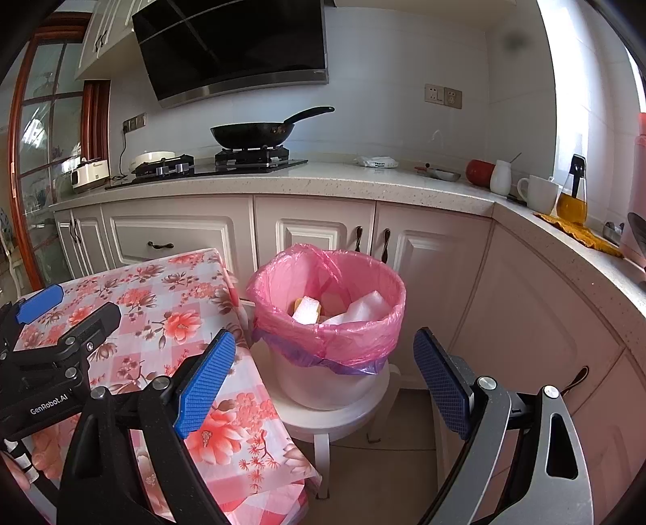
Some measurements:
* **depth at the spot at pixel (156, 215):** 64 centimetres.
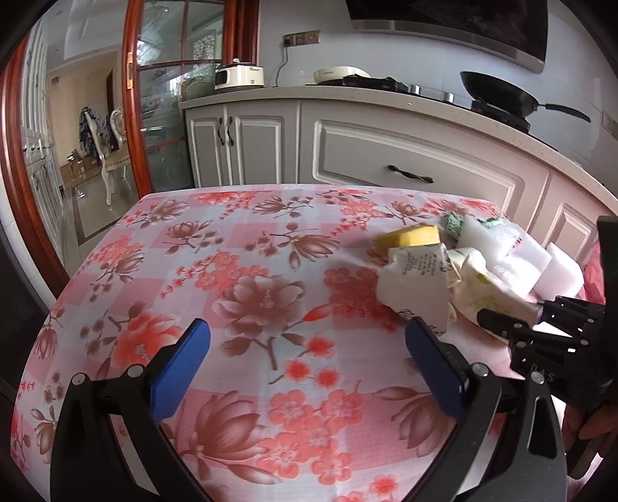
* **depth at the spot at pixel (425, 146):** 50 centimetres.
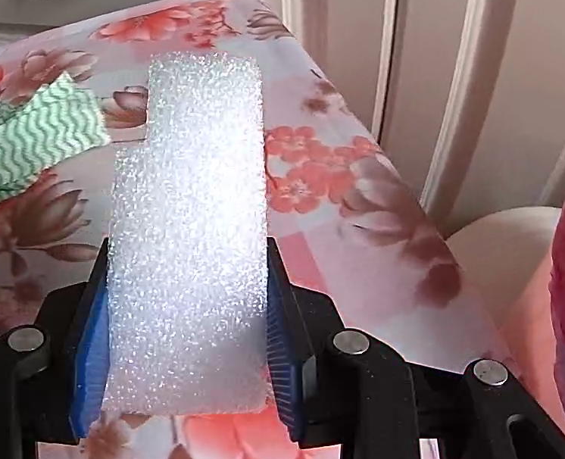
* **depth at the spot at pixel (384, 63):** 40 centimetres.
